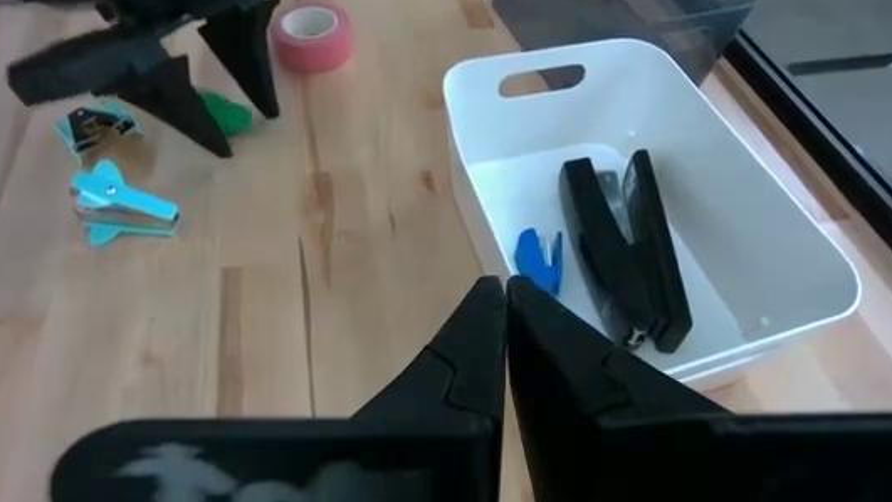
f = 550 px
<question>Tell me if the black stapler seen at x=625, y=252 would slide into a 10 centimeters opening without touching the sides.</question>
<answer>Yes.</answer>
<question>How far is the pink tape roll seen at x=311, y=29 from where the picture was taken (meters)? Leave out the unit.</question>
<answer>0.434</answer>
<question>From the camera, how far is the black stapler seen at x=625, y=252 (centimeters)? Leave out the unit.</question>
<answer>28.9</answer>
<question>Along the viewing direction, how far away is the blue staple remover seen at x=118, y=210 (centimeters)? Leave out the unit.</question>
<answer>30.2</answer>
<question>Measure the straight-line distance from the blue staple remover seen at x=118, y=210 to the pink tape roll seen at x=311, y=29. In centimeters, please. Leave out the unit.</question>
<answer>20.9</answer>
